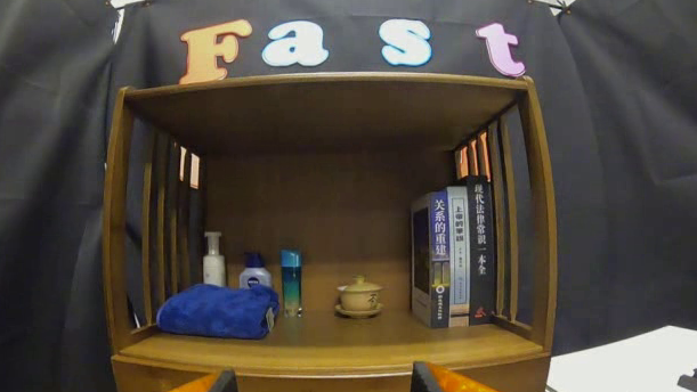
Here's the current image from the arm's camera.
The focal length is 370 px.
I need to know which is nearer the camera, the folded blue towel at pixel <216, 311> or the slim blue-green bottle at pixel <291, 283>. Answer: The folded blue towel is closer to the camera.
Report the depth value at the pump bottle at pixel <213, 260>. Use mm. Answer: Looks like 722mm.
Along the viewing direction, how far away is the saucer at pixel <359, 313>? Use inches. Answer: I'd say 26.2in.
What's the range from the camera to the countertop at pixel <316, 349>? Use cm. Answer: Roughly 47.1cm from the viewpoint.
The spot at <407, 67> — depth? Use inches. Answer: Estimated at 49.7in.
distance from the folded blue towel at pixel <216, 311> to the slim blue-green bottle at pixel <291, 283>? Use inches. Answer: Roughly 8.9in in a straight line.
